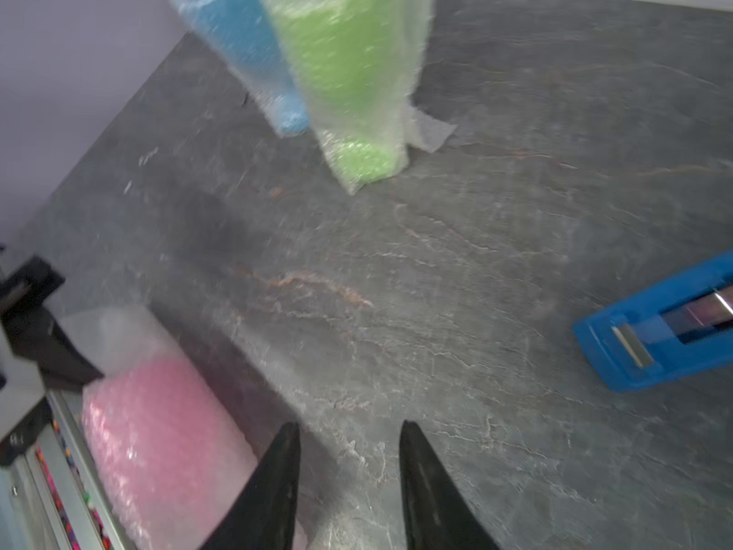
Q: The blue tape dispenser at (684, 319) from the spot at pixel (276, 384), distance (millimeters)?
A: 311 mm
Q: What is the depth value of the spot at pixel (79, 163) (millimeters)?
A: 506 mm
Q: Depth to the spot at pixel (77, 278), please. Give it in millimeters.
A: 414 mm
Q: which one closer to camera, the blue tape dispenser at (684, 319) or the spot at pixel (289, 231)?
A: the blue tape dispenser at (684, 319)
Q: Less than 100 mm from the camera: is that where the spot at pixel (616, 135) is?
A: no
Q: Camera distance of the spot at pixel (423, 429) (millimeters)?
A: 257 mm
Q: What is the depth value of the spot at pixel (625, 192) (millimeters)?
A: 280 mm
